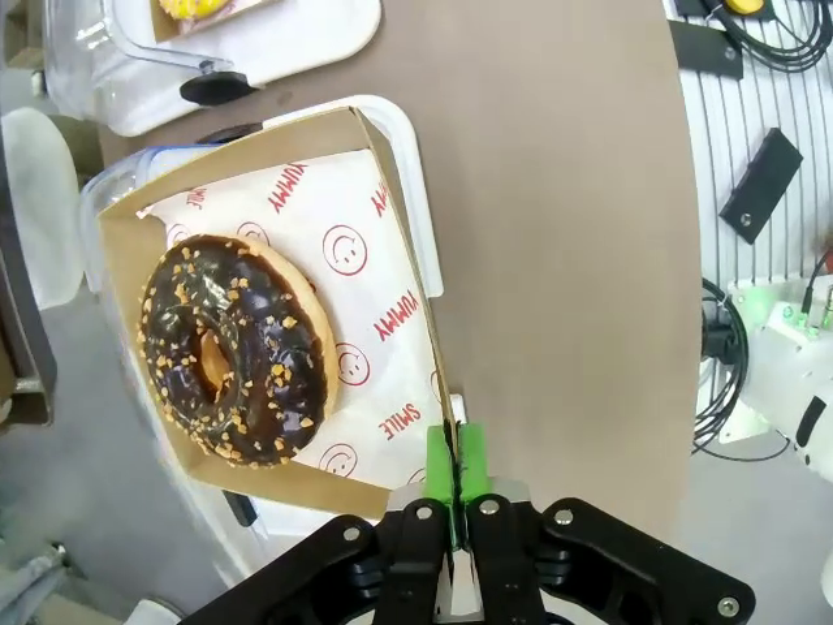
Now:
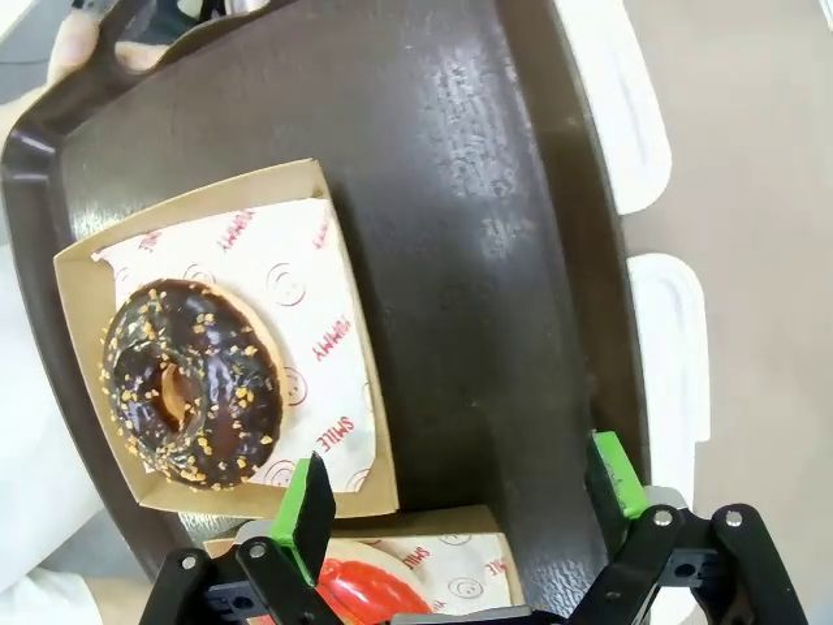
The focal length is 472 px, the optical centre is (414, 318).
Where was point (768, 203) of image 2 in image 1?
[516, 48]
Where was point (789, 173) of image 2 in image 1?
[546, 20]
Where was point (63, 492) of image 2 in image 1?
out of view
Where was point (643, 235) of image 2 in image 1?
[366, 81]
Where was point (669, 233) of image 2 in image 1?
[394, 78]
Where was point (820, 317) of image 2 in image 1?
[599, 174]
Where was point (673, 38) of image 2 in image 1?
out of view
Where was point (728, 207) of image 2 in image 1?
[463, 52]
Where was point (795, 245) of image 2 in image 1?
[555, 92]
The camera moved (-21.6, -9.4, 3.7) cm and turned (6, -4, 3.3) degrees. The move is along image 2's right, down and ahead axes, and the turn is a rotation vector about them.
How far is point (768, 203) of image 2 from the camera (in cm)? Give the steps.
In image 1: (516, 48)
Lens distortion: too large to triangulate
Estimated depth ≈ 32.8 cm
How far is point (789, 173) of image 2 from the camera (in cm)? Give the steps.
In image 1: (546, 20)
Lens distortion: too large to triangulate
Estimated depth ≈ 31.6 cm
